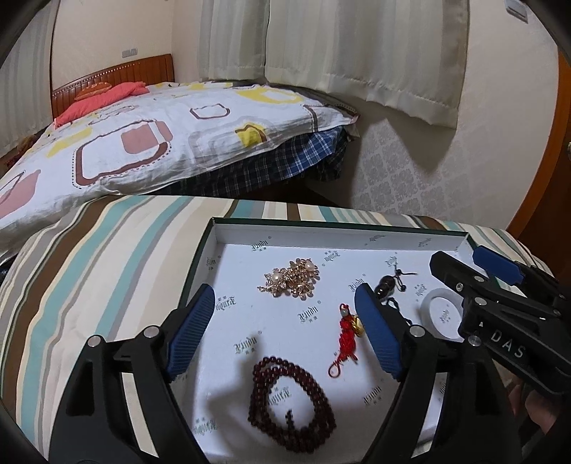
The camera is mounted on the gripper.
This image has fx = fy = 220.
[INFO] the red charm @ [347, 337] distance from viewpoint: 15.1 cm
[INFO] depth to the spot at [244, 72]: 87.7 cm
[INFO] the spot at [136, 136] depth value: 40.9 cm
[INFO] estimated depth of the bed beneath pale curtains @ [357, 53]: 52.4 cm
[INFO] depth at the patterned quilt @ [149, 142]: 41.2 cm
